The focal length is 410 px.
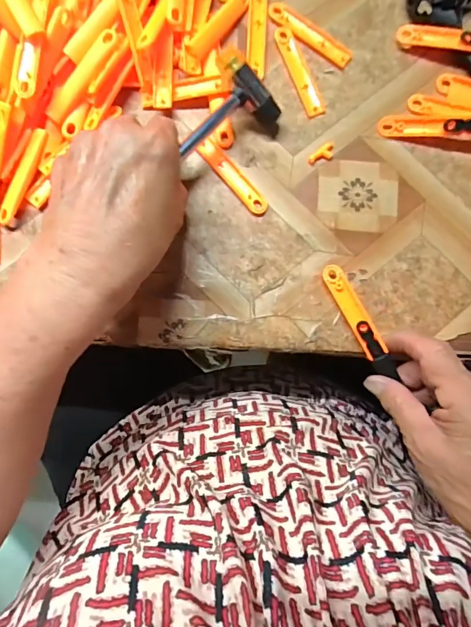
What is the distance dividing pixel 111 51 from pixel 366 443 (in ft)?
1.124

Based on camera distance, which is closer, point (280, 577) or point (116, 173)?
point (280, 577)

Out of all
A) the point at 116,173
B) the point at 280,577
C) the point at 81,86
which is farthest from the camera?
the point at 81,86

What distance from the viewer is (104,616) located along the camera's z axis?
0.532ft

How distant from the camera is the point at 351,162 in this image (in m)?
0.325

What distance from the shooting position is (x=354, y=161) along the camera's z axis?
1.065ft

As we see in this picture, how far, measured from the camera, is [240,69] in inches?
11.60

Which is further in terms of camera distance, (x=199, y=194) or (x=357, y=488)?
(x=199, y=194)

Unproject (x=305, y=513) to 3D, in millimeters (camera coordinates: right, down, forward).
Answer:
(37, 105, 215)

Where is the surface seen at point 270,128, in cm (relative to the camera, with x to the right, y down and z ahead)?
(2.7, -14.5, 32.1)

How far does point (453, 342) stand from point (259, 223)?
17.5 cm

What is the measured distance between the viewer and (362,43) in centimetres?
33.4

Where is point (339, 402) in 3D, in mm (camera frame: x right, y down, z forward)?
(101, 87, 400)

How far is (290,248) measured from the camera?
31.6 centimetres

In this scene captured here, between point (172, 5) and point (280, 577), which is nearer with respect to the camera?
point (280, 577)

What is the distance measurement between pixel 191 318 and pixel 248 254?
0.065 meters

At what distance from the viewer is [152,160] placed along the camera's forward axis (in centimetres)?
22.7

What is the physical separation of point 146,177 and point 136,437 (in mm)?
210

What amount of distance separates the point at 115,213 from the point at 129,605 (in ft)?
0.587

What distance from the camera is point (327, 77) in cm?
33.0

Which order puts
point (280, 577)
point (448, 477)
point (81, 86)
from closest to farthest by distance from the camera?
point (280, 577) < point (448, 477) < point (81, 86)

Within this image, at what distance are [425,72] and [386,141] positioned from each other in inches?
2.68

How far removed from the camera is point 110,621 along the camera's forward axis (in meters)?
0.161
